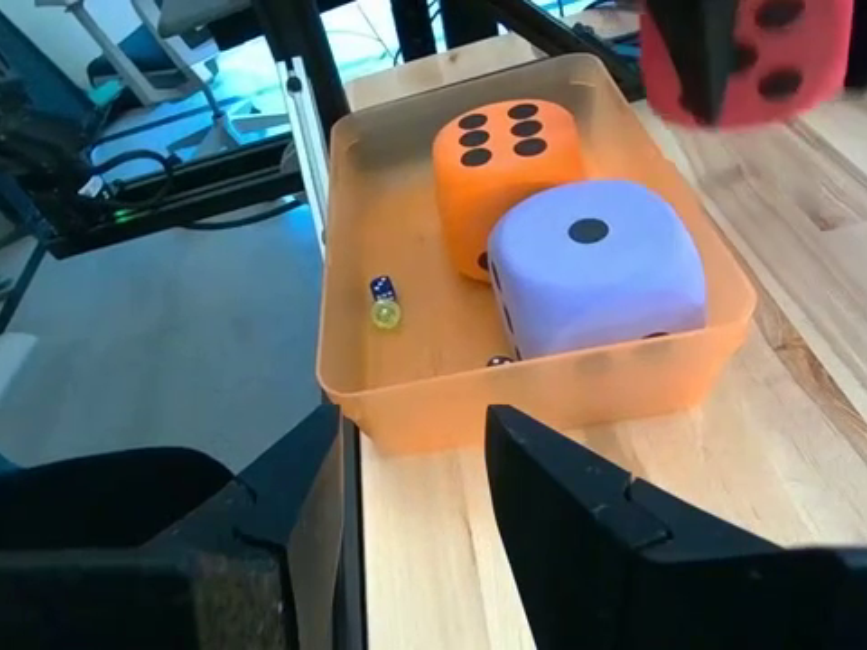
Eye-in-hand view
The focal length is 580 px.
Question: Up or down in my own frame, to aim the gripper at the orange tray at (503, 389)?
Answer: It's down in the gripper's frame.

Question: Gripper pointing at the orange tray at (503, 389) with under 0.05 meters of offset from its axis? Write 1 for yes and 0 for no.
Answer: 0

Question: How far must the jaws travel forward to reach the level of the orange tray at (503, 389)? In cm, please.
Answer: The orange tray at (503, 389) is 12.9 centimeters ahead.

